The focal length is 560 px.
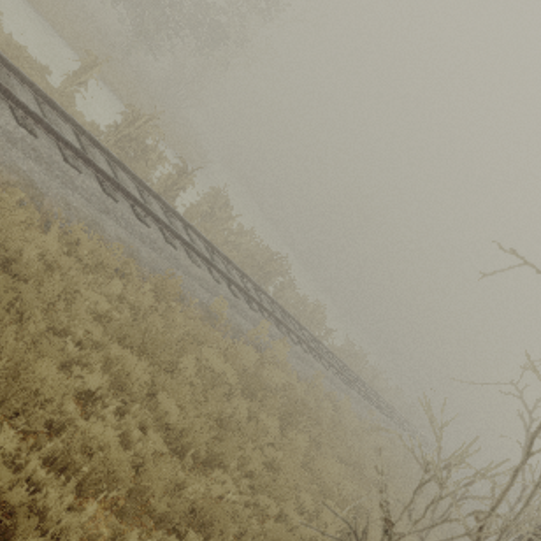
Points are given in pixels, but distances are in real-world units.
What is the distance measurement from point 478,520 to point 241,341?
955 cm

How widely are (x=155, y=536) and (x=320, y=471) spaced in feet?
24.0

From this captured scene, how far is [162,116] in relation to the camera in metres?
32.6

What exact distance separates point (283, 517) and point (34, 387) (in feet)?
16.7

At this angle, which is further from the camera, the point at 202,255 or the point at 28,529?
the point at 202,255

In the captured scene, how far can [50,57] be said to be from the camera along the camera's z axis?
2101cm

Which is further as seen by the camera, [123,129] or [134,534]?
[123,129]

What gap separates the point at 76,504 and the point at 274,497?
417cm

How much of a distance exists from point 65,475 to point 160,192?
43.1 feet

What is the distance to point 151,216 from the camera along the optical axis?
42.2 feet

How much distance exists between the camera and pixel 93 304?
27.2ft

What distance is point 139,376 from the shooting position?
735 cm

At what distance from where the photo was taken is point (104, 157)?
1312cm

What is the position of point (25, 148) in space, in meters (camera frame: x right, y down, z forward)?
(-3.78, -1.82, 9.58)

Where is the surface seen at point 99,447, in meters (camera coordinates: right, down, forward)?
(-1.76, 1.88, 5.89)

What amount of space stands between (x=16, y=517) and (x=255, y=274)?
1869 cm

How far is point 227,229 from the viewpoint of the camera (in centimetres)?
2215

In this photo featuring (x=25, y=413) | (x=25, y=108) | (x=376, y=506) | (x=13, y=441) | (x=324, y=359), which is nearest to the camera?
(x=13, y=441)

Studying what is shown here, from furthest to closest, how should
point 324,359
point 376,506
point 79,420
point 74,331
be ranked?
point 324,359, point 376,506, point 74,331, point 79,420

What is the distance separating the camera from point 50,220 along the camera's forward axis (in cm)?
911

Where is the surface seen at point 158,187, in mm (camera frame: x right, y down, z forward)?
(-3201, -2321, 17519)

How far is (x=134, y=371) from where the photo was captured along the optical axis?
7.26m
